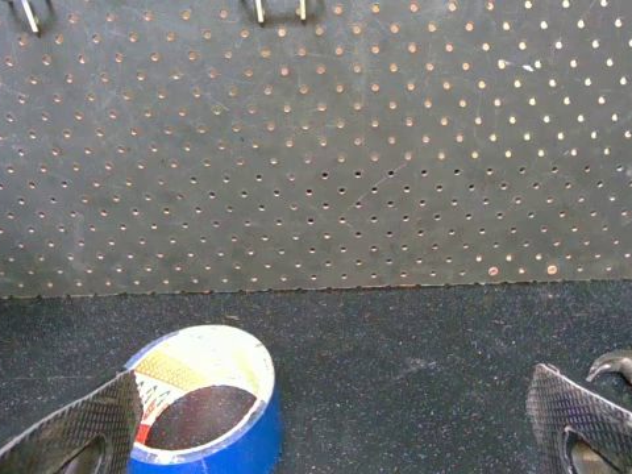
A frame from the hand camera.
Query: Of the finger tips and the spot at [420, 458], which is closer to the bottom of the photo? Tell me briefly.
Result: The spot at [420, 458] is closer to the bottom edge than the finger tips.
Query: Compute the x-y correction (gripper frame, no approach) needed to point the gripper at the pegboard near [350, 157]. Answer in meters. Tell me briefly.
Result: The gripper should go 0.007 metres right and 0.027 metres down.
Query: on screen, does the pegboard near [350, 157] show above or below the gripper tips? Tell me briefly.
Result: In the shot, the pegboard near [350, 157] is above the gripper tips.
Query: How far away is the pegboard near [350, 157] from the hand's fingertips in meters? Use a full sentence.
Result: The straight-line distance between the gripper tips and the pegboard near [350, 157] is 0.253 metres.
